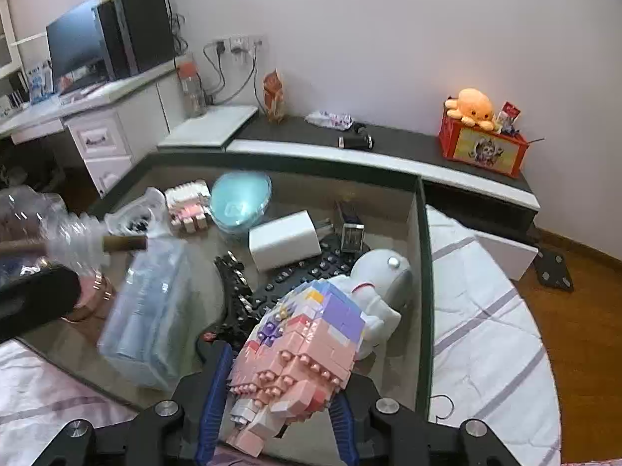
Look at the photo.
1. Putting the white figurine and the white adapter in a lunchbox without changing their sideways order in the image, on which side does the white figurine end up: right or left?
Right
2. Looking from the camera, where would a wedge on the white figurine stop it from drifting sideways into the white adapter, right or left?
Left
